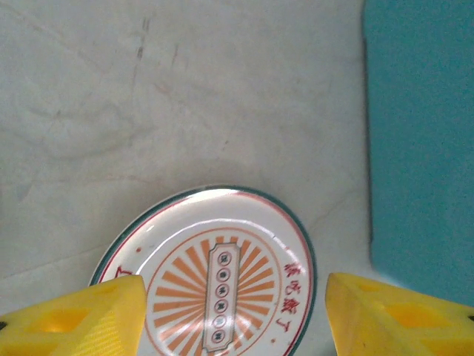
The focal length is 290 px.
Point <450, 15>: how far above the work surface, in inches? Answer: 3.1 in.
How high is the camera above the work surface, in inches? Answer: 8.0 in.
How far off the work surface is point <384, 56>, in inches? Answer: 1.0 in.
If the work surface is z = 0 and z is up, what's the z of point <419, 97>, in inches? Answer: 2.3 in.
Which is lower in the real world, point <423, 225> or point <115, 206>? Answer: Point <115, 206>.
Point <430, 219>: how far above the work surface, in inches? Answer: 2.6 in.
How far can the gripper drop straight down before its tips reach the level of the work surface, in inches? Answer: 4.9 in.
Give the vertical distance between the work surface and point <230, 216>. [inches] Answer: 0.0 in.
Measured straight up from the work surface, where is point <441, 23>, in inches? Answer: 2.9 in.
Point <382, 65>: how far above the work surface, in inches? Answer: 1.0 in.
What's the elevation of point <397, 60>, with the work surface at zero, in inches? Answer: 1.5 in.
